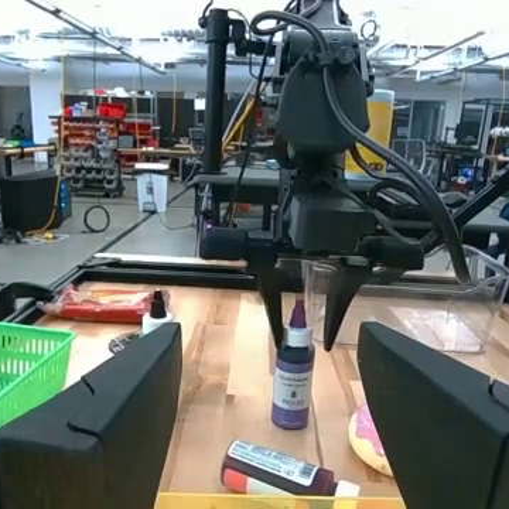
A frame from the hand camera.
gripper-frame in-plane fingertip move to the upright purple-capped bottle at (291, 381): 4.1 centimeters right, 18.1 centimeters down.
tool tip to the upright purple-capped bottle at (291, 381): 30.6 centimeters.
